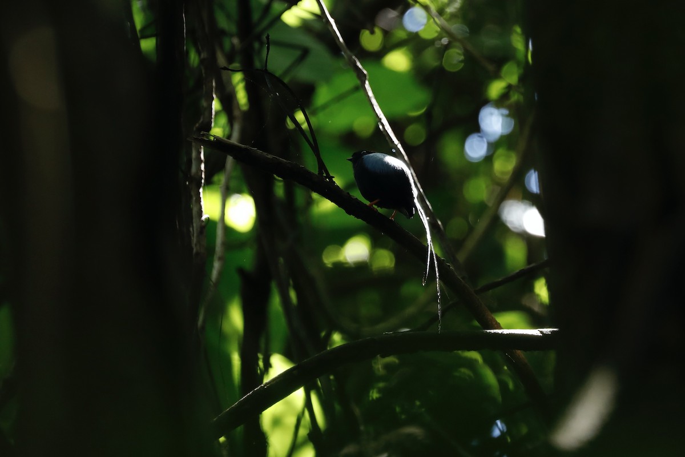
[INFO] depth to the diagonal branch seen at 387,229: 97.0 centimetres.
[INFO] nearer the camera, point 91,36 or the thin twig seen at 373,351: Point 91,36.
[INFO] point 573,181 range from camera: 68.7 centimetres.
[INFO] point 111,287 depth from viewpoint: 65.0 centimetres.
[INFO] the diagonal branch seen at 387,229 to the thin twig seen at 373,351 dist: 16.3 centimetres.
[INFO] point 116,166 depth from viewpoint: 66.3 centimetres.
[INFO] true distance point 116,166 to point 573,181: 33.4 centimetres.
